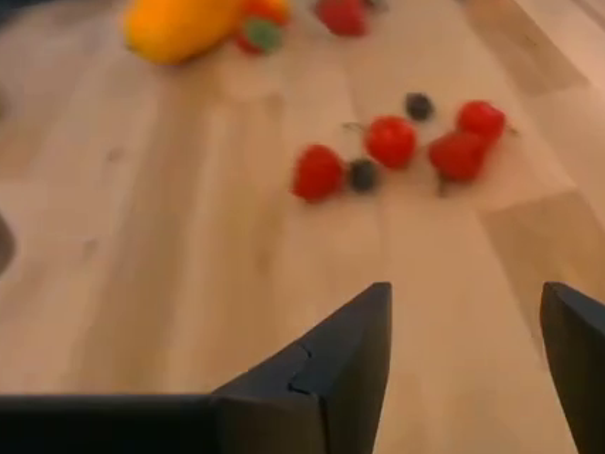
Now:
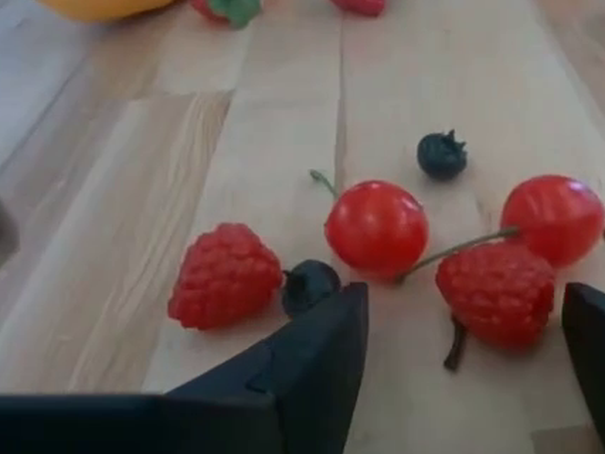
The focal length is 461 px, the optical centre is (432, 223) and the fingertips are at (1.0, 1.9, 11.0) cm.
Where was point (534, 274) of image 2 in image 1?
[472, 141]
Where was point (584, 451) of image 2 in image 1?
[507, 218]
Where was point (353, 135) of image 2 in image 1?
[362, 105]
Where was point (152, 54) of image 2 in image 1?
[214, 79]
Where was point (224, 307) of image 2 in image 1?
[322, 183]
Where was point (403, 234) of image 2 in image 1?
[404, 141]
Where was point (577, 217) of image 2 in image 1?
[491, 116]
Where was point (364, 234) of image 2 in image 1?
[386, 141]
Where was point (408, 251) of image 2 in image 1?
[409, 147]
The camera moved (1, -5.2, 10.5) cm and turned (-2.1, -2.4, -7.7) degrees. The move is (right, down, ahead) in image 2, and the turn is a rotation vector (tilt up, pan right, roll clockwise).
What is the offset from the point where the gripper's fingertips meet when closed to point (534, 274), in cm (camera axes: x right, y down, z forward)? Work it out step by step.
In image 1: (472, 141)
Lens distortion: small
With the camera's turn undone = (472, 141) rotated by (2.1, 2.4, 7.7) degrees = (504, 131)
Parallax in y = 131 - 274 = -143 px
Pixels from centre = 131 - 223 = -92 px
Depth = (focal length * move down - pixels from centre * move ahead) / parallax = (461 * (-5.2) - (-92) * 10.5) / (-143) = (-2397.2 - (-966)) / (-143) = -1431.2 / (-143) = 10.0 cm
Right of the camera = (x - centre x) * depth / focal length = (534 - 432) * 10.0 / 461 = 2.2 cm
Down from the camera = (y - centre y) * depth / focal length = (274 - 223) * 10.0 / 461 = 1.1 cm
From the fingertips = (right, down, depth) - fingertips = (2.2, 1.1, 10.0) - (1.0, 1.9, 11.0) = (1.2, -0.8, -1.0) cm
Between the fingers? maybe
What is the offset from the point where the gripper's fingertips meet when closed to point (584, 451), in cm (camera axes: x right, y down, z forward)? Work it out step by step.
In image 1: (507, 218)
Lens distortion: small
With the camera's turn undone = (507, 218) rotated by (2.1, 2.4, 7.7) degrees = (528, 213)
Parallax in y = 213 - 451 = -238 px
Pixels from centre = 213 - 223 = -10 px
Depth = (focal length * move down - pixels from centre * move ahead) / parallax = (461 * (-5.2) - (-10) * 10.5) / (-238) = (-2397.2 - (-105)) / (-238) = -2292.2 / (-238) = 9.6 cm
Right of the camera = (x - centre x) * depth / focal length = (584 - 432) * 9.6 / 461 = 3.2 cm
Down from the camera = (y - centre y) * depth / focal length = (451 - 223) * 9.6 / 461 = 4.7 cm
From the fingertips = (right, down, depth) - fingertips = (3.2, 4.7, 9.6) - (1.0, 1.9, 11.0) = (2.2, 2.8, -1.4) cm
Between the fingers? no
